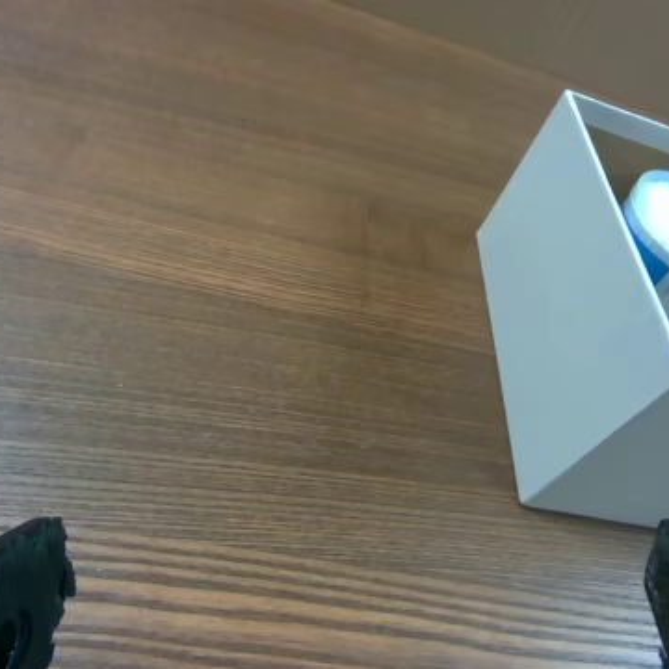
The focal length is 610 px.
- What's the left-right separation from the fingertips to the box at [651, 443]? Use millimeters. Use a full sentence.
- The lateral move that lines the hand up with the box at [651, 443] is 107 mm to the right.
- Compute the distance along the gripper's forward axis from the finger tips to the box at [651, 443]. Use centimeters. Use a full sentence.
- The remaining forward travel before the fingers are even with the box at [651, 443] is 11.1 cm.
